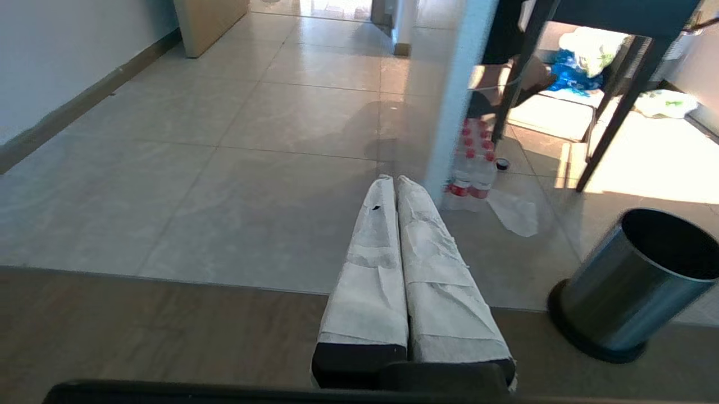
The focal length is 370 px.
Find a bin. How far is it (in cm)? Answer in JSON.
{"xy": [647, 271], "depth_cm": 69.8}
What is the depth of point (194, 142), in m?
1.396
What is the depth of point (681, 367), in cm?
86.3
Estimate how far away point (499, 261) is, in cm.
106.3
